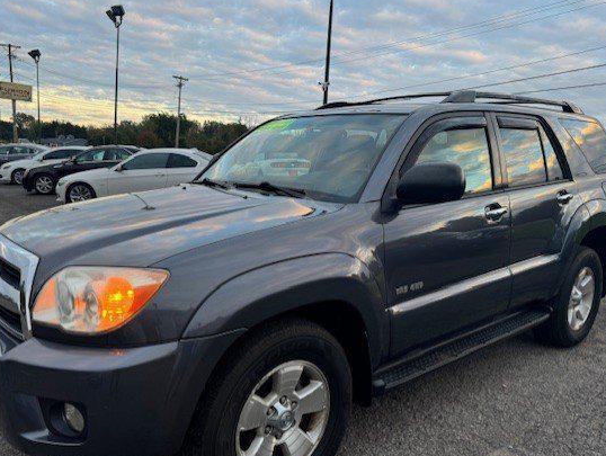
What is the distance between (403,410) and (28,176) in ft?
54.0

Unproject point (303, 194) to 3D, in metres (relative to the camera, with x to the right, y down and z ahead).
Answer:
(0.00, -0.17, 2.78)

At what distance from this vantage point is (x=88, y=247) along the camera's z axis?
2.09m

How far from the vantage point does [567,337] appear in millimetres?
4004

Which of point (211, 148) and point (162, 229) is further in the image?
point (211, 148)

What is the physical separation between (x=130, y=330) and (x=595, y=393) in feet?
9.71

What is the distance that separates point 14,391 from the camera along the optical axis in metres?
1.85

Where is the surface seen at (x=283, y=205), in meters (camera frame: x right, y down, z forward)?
(-0.09, -0.11, 2.58)

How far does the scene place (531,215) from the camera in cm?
344

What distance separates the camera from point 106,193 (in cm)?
1331

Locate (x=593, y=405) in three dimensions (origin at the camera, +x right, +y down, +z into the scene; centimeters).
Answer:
(173, 106, 324)

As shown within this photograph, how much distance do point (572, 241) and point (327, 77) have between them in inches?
764

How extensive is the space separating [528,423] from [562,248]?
1.31 meters

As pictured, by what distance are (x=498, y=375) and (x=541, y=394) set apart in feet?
1.03

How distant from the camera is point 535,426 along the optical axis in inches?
117

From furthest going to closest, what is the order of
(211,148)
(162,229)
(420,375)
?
(211,148) → (420,375) → (162,229)

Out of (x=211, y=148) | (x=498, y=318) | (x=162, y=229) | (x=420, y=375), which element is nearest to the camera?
(x=162, y=229)

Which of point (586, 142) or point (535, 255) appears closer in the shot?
point (535, 255)

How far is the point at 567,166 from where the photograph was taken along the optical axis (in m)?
3.94

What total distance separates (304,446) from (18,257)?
141 centimetres

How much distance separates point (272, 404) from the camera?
218cm

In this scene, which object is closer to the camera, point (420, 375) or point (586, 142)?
point (420, 375)

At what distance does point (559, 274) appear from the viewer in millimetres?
3743
